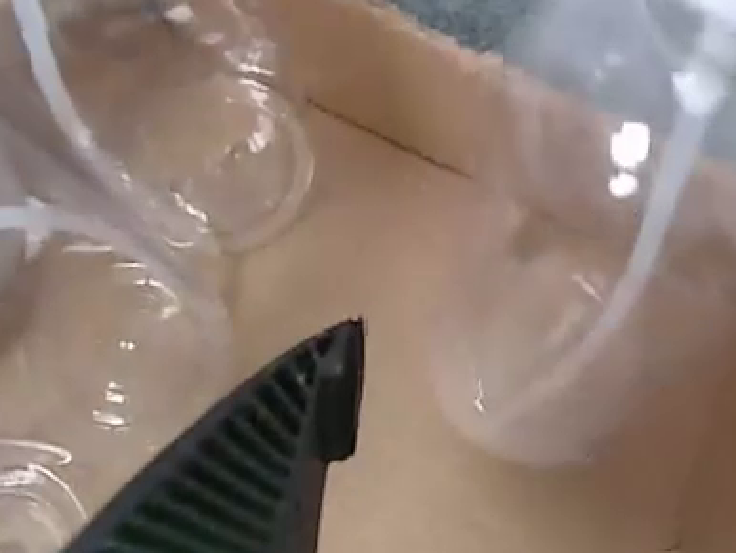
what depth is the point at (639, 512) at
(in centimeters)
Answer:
19.9 centimeters
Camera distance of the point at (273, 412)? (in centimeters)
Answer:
11.3 centimeters
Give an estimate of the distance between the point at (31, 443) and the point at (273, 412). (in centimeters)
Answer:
10.8 centimeters
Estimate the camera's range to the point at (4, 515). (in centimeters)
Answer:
19.7 centimeters
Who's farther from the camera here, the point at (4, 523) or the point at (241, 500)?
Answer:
The point at (4, 523)
